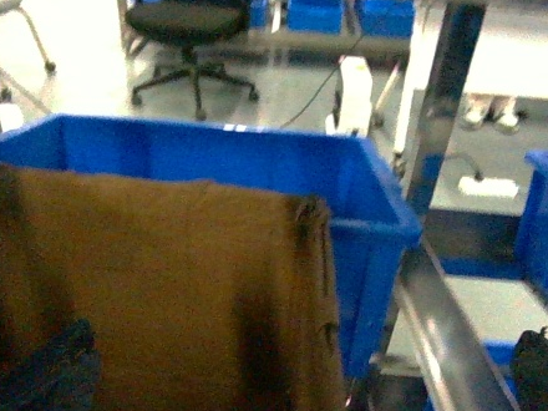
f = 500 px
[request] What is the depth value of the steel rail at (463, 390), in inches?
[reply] 19.3
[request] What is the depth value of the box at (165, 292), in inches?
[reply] 15.8
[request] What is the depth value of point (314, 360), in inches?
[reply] 9.6
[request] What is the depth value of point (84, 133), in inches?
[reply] 27.7
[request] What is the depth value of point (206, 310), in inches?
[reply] 15.9
